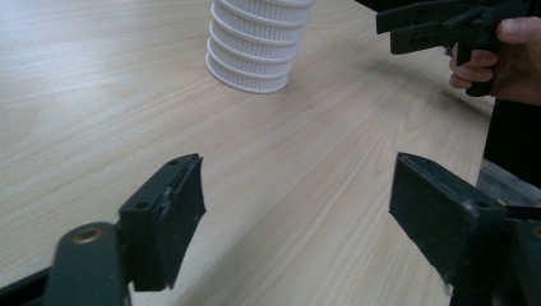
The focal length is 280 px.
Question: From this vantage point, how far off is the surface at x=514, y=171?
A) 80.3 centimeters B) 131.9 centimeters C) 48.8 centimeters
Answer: B)

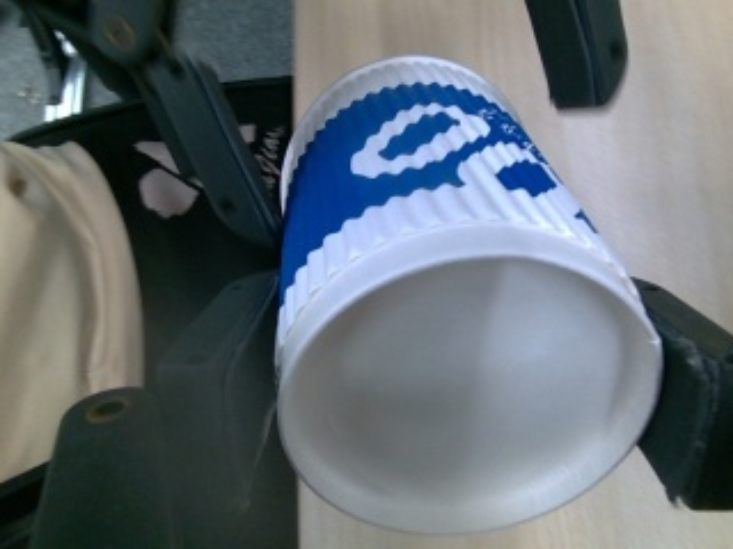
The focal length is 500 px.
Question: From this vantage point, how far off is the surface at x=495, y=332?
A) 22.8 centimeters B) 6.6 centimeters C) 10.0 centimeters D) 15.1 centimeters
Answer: B)

